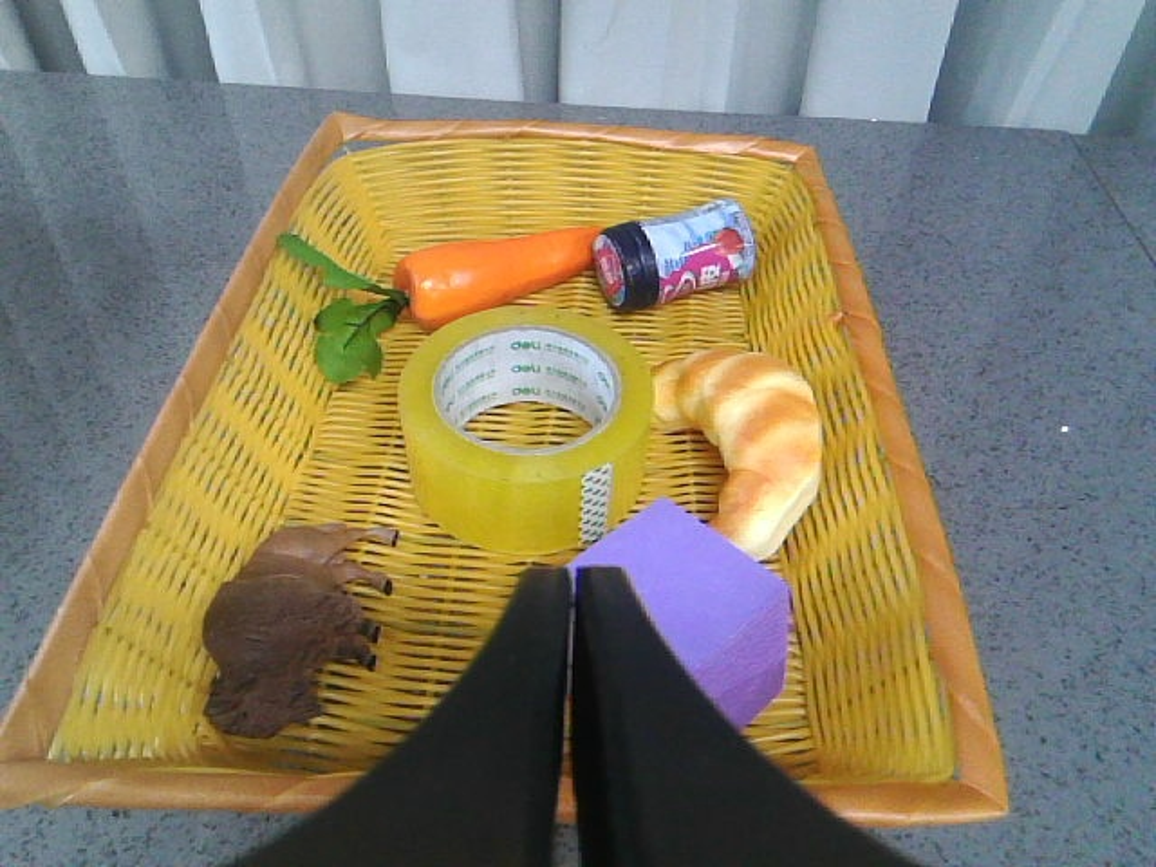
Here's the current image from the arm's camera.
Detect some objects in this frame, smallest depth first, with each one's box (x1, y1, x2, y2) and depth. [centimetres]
- purple hexagonal block: [569, 500, 791, 728], 27.8 cm
- yellow wooden tray: [0, 114, 1008, 824], 29.0 cm
- brown furry toy: [202, 524, 397, 737], 31.0 cm
- yellow tape roll: [399, 307, 652, 555], 34.7 cm
- croissant: [654, 349, 822, 560], 36.3 cm
- orange carrot: [394, 228, 601, 331], 44.7 cm
- small can: [594, 199, 755, 311], 45.6 cm

